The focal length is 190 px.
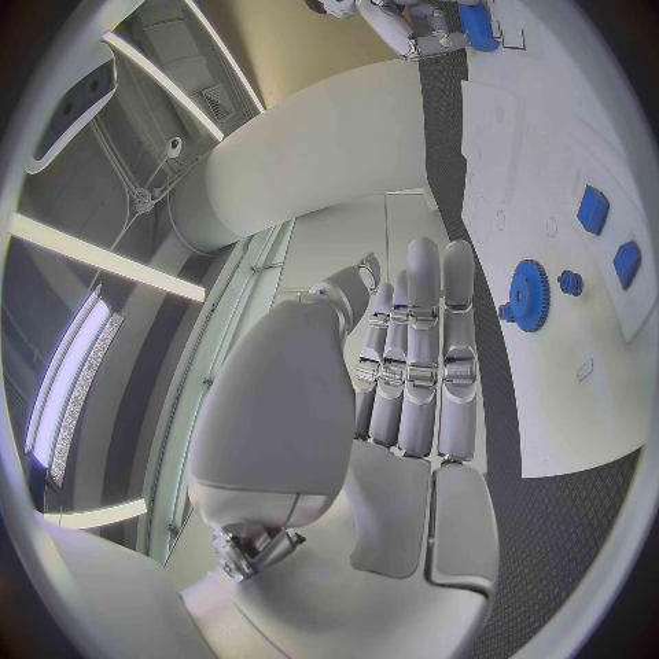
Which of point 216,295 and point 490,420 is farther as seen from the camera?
point 216,295

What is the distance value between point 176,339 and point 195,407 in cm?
44.7

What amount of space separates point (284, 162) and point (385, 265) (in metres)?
0.806

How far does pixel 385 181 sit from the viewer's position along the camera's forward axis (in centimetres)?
90.6

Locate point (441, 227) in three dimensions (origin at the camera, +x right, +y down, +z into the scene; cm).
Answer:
(75.7, -57.7, 109.0)

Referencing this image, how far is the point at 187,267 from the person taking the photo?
5.080 feet

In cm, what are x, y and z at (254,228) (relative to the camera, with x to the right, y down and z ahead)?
(-64.6, -68.9, 140.0)

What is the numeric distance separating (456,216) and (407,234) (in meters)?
0.930

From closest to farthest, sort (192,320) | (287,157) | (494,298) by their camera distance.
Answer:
(494,298)
(287,157)
(192,320)

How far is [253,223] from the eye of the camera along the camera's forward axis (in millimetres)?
1349

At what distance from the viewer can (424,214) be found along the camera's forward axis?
1.183 m

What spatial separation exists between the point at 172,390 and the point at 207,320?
1.889 feet

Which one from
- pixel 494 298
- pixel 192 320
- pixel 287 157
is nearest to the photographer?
pixel 494 298

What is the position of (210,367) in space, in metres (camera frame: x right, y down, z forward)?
(-1.000, 0.238, 1.345)

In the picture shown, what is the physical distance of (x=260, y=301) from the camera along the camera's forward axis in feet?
5.527

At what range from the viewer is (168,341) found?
1.140 m

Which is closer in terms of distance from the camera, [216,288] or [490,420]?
[490,420]

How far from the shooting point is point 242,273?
1.882 metres

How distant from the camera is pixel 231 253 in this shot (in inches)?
67.59

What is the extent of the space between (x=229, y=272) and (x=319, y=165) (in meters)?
1.267

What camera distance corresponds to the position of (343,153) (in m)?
0.828

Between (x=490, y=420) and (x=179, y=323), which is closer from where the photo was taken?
(x=490, y=420)

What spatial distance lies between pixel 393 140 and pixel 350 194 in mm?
379
